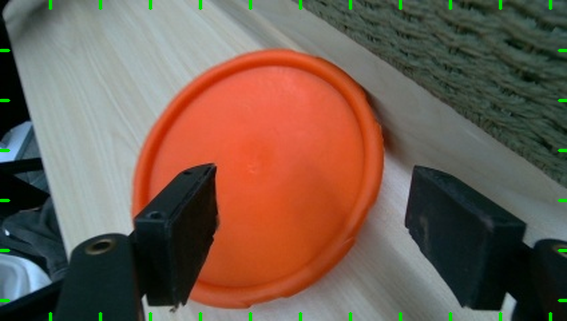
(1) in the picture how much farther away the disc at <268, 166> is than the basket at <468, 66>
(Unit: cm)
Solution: around 4.4 centimeters
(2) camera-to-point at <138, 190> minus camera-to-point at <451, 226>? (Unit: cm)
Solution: around 10.5 centimeters
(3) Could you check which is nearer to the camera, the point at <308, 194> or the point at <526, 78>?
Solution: the point at <526, 78>
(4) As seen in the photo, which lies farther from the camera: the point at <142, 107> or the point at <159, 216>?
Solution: the point at <142, 107>
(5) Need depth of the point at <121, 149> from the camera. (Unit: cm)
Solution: around 22.8 centimeters
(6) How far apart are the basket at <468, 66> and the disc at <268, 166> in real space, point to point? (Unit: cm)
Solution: around 10.9 centimeters
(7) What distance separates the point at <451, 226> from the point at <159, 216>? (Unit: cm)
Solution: around 7.4 centimeters
